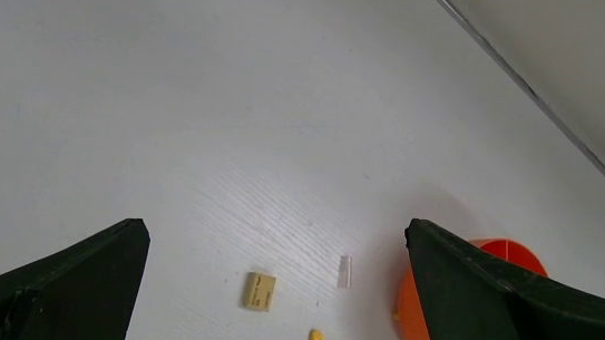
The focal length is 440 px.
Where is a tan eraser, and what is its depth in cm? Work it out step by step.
Location: (259, 291)
Endpoints: (253, 310), (262, 273)
Apparent span = √((262 - 253)² + (310 - 273)²) = 38 px
Real span ≈ 3.5 cm
Distance = focal length × real span / apparent span = 440 × 3.5 / 38 = 40.5 cm
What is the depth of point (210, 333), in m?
0.387
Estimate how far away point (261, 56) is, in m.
0.452
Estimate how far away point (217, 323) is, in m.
0.391
